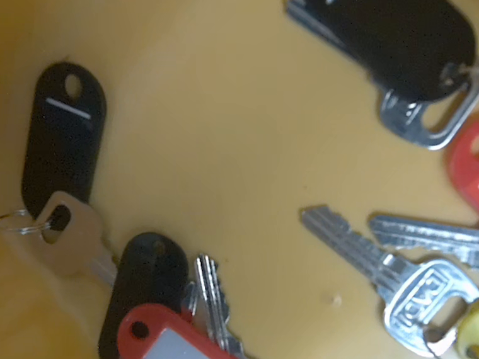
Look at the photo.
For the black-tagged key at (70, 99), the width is 1in.
